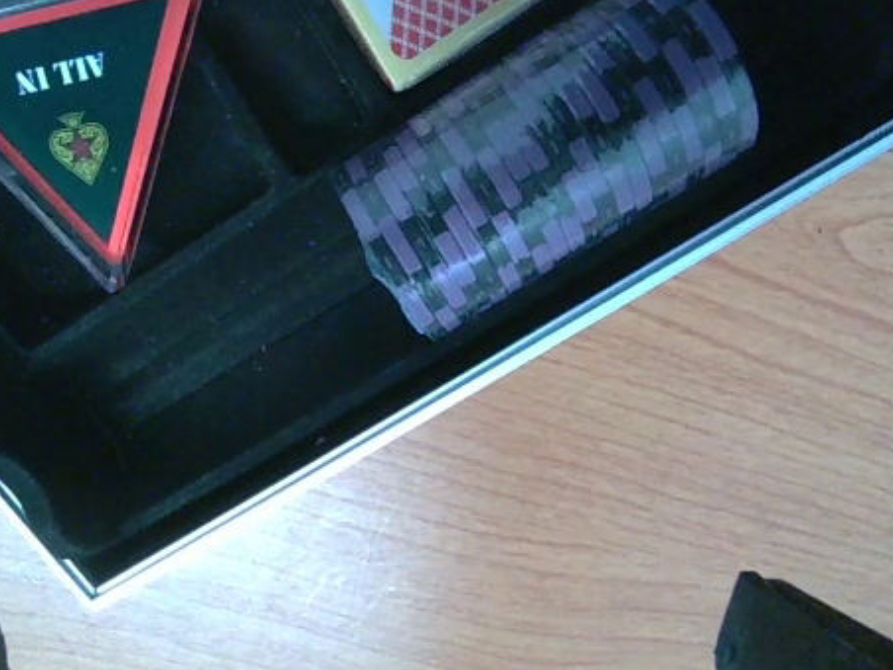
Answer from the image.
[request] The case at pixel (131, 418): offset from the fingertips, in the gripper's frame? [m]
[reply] Shift 0.058 m to the left, 0.029 m down and 0.093 m forward.
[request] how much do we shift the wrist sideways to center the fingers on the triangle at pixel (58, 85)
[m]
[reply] 0.063 m to the left, more or less.
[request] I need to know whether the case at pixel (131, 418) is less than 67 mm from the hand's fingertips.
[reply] No
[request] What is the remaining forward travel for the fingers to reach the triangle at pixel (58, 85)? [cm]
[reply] 9.2 cm ahead.
